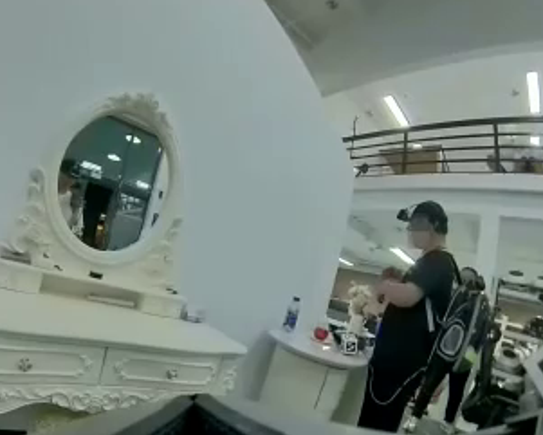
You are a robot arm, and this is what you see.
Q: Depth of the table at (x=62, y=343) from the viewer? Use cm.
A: 45 cm
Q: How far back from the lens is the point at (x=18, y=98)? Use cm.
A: 64 cm
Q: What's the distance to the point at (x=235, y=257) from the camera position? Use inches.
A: 52 in
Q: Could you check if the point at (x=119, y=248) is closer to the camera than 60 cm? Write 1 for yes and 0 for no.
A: 0
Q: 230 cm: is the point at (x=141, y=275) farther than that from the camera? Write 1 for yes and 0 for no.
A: 0
